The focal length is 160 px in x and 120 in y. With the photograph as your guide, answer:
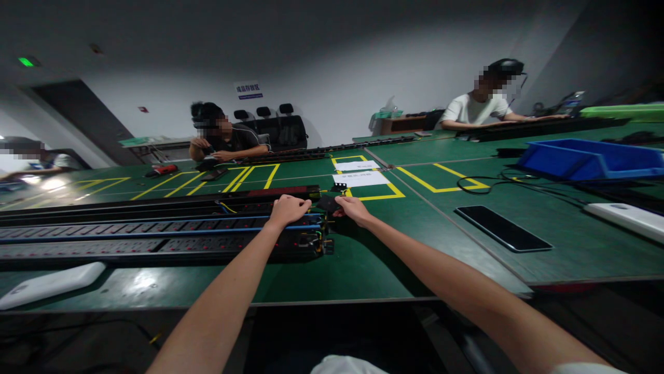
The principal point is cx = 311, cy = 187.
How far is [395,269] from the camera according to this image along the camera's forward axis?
0.320 meters

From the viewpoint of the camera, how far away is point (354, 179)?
69.6 cm

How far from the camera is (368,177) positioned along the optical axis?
0.702 metres

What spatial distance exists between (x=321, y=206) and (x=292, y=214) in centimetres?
11.6

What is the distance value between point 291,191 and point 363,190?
0.266 metres

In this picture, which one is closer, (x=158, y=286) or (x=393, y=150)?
(x=158, y=286)

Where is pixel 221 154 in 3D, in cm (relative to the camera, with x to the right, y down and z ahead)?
(-60.9, -30.0, 110.2)

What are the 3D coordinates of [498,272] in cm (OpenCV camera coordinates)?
(34.8, 21.1, 30.0)

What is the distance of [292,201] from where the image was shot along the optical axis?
1.467ft

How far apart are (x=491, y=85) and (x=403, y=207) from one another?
1.665m

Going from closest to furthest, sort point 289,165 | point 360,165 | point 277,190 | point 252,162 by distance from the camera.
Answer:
point 277,190 → point 360,165 → point 289,165 → point 252,162

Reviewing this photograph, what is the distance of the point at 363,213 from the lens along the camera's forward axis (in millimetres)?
398

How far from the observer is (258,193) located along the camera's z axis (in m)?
0.565

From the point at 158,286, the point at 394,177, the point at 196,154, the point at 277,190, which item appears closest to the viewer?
the point at 158,286

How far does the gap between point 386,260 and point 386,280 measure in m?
0.049

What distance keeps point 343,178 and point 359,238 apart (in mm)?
383

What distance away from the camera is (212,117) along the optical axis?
1128mm

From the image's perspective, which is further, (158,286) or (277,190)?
(277,190)

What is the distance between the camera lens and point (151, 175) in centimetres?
102.5

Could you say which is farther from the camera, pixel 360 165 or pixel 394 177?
pixel 360 165

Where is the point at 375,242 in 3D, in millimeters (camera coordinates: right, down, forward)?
(155, 176, 391)

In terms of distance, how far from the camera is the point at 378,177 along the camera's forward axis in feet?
2.267

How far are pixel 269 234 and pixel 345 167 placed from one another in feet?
1.977
